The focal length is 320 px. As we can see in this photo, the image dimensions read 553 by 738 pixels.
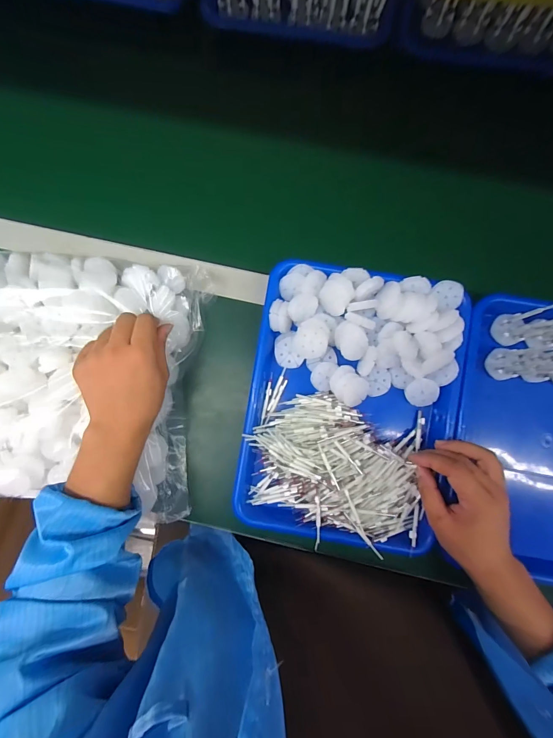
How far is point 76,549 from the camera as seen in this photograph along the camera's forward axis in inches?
10.61

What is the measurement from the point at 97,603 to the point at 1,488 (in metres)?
0.19

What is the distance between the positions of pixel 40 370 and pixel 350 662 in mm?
431

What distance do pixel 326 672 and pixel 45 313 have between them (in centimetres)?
45.8

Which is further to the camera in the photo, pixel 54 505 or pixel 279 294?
pixel 279 294

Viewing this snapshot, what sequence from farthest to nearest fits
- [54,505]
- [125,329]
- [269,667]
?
[125,329]
[54,505]
[269,667]

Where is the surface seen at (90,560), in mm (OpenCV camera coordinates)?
(-163, 168, 273)

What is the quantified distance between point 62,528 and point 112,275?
286mm

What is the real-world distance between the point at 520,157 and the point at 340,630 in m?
0.86

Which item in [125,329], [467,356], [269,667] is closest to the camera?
[269,667]

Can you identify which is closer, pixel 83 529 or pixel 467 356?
pixel 83 529

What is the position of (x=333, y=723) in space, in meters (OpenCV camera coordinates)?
(0.038, 0.235, 0.207)

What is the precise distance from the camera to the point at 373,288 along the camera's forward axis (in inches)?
15.27

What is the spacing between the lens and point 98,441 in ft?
1.07

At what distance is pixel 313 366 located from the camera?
0.41 metres

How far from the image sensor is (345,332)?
1.274 feet

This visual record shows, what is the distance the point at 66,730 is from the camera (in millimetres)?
194

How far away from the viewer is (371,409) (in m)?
0.41

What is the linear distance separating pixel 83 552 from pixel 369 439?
1.037ft

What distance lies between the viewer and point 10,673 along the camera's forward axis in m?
0.22

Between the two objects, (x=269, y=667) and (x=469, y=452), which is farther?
(x=469, y=452)

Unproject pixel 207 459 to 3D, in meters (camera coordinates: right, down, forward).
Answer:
(-0.093, 0.122, 0.425)

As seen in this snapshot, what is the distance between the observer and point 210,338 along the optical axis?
425mm
